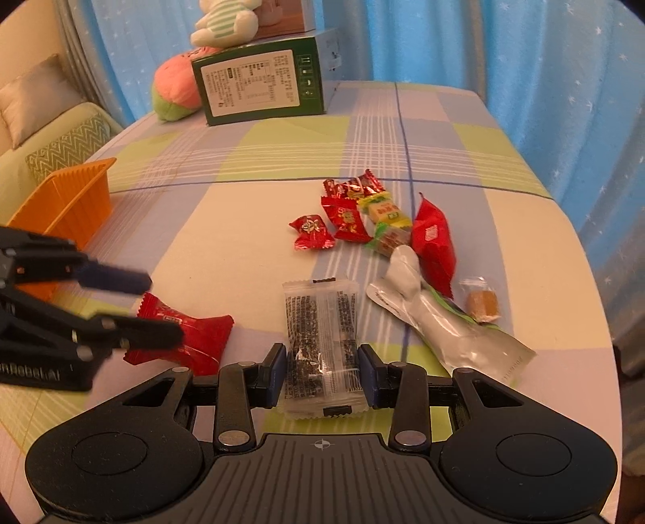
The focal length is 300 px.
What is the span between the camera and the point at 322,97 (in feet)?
1.275

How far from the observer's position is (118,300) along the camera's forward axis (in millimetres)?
228

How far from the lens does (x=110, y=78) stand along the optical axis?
35.72 inches

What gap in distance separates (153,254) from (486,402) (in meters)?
0.288

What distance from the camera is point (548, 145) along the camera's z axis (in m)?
0.508

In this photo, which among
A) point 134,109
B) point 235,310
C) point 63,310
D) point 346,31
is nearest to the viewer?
point 63,310

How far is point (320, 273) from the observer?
0.223 metres

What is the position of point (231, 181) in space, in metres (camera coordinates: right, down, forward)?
(-0.101, -0.108, 0.316)

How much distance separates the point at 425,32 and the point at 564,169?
45.2 cm

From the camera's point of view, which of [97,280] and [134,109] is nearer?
[97,280]

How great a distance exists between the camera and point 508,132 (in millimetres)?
571

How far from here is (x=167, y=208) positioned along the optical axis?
30.4 centimetres

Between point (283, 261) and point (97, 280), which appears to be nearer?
point (97, 280)

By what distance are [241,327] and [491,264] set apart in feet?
0.631

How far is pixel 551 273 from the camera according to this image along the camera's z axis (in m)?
0.195

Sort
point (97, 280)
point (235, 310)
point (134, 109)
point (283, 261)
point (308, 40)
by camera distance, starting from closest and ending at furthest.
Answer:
1. point (97, 280)
2. point (235, 310)
3. point (283, 261)
4. point (308, 40)
5. point (134, 109)

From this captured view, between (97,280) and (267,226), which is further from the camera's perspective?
(267,226)

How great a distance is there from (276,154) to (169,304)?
0.724 feet

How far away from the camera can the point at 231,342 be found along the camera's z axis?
0.636 feet

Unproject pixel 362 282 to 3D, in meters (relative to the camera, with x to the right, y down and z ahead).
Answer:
(0.029, 0.003, 0.213)

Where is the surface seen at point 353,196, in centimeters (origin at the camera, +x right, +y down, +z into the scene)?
(2.8, -7.5, 26.5)

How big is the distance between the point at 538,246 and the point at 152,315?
0.985 feet

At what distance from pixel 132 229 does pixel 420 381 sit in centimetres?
33.4
